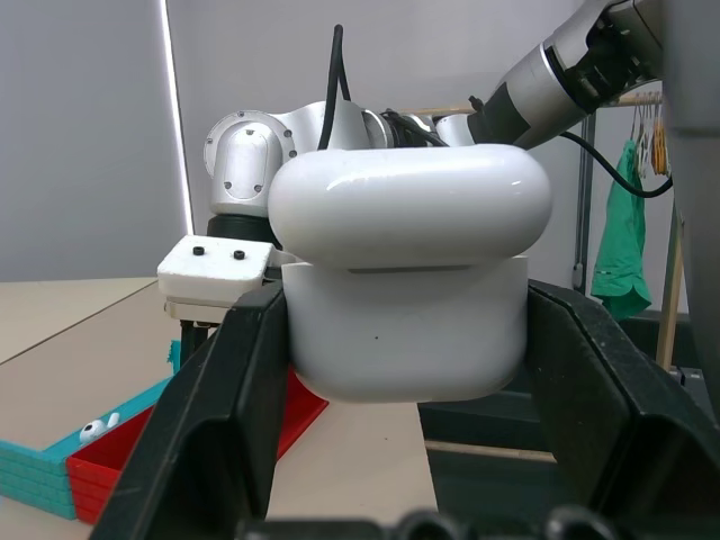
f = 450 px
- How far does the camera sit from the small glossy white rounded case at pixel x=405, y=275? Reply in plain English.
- Measured from the camera, the small glossy white rounded case at pixel x=405, y=275 is 0.086 metres away.
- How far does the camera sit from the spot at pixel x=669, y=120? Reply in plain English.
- Measured from the camera, the spot at pixel x=669, y=120 is 0.253 metres away.
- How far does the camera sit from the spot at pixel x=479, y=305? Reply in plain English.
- Measured from the camera, the spot at pixel x=479, y=305 is 0.086 metres away.
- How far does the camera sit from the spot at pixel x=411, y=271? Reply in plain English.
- Measured from the camera, the spot at pixel x=411, y=271 is 0.085 metres away.
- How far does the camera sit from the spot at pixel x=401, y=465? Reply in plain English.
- Measured from the camera, the spot at pixel x=401, y=465 is 0.239 metres away.
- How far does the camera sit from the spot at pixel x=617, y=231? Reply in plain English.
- Measured from the camera, the spot at pixel x=617, y=231 is 0.900 metres away.
